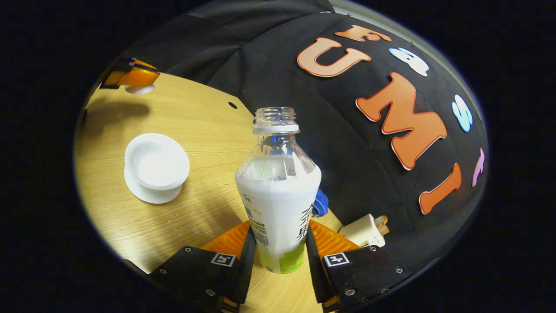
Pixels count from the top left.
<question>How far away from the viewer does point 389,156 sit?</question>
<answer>40.2 cm.</answer>
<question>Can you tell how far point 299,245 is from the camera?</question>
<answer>Close to 10.3 cm.</answer>
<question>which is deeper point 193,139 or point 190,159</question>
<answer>The more distant is point 193,139.</answer>
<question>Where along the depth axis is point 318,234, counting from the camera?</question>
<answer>It's roughly 10.4 cm from the lens.</answer>
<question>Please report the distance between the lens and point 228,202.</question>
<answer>Maybe 24.6 cm.</answer>
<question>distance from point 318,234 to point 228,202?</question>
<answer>19.4 cm or so.</answer>
